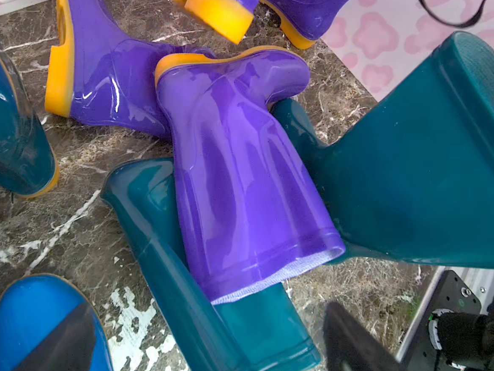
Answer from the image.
Question: The dark teal rain boot seen at (446, 182) vs. the purple boot seen at (260, 233) — which is nearer the gripper?
Answer: the purple boot

